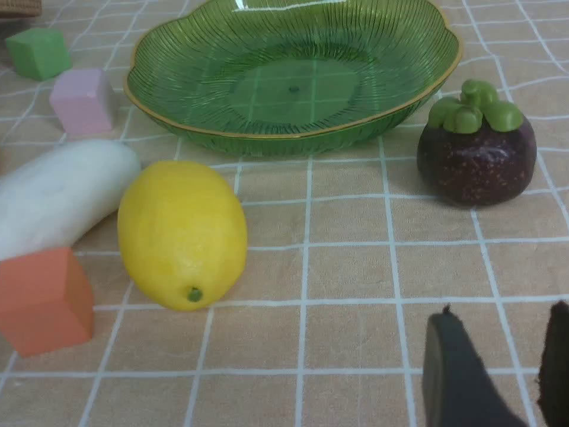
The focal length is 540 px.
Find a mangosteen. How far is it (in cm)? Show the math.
Location: (476, 156)
Opposite edges: (429, 109), (523, 191)
Size in pixels = sqrt((523 - 429)^2 + (191 - 109)^2) = 125 px
Actual size: about 6.7 cm
Depth = focal length * actual size / size in pixels = 540 * 6.7 / 125 = 28.9 cm
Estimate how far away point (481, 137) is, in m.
0.280
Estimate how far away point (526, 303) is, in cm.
26.2
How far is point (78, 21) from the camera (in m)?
0.593
